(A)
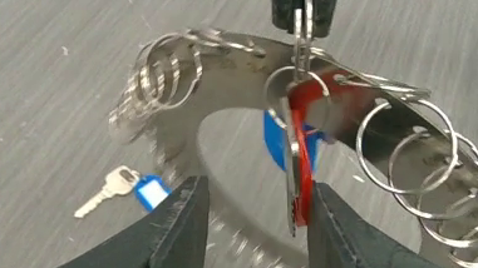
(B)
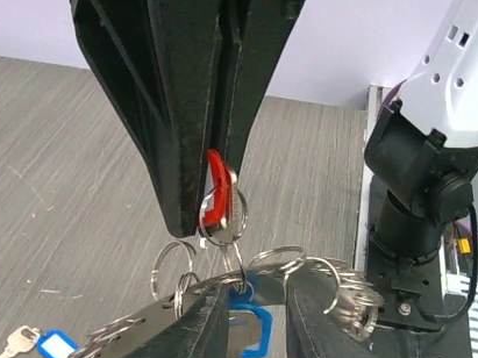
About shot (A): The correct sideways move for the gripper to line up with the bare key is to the left.
